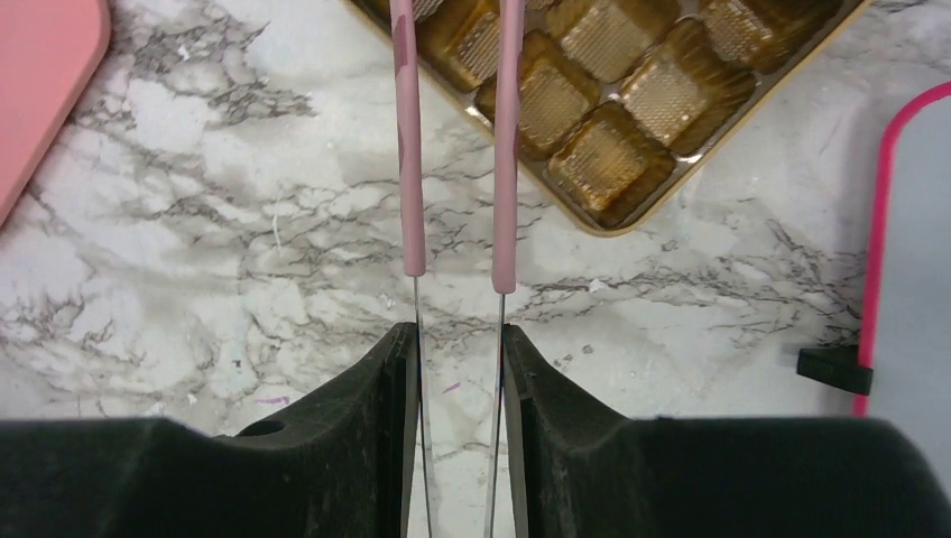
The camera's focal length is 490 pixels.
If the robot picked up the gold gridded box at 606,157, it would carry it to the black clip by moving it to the right in the frame.
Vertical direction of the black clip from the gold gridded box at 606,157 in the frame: down
